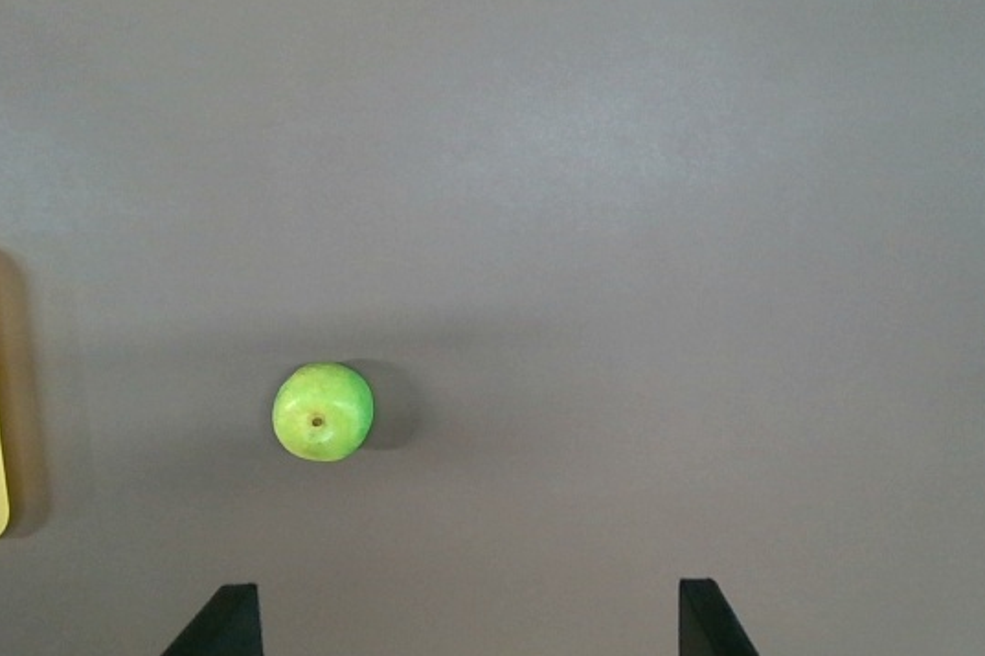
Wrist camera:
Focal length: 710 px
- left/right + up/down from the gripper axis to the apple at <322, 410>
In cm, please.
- 14.1 cm to the left and 4.7 cm down
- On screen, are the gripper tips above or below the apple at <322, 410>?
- below
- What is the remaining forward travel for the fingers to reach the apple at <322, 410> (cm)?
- 40.3 cm
